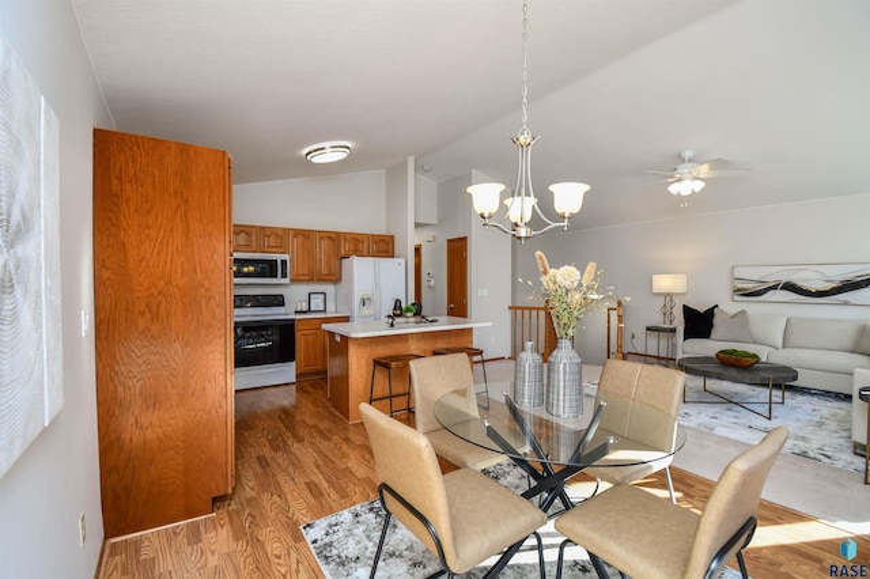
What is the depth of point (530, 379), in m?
2.096
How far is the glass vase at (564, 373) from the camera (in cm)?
196.1
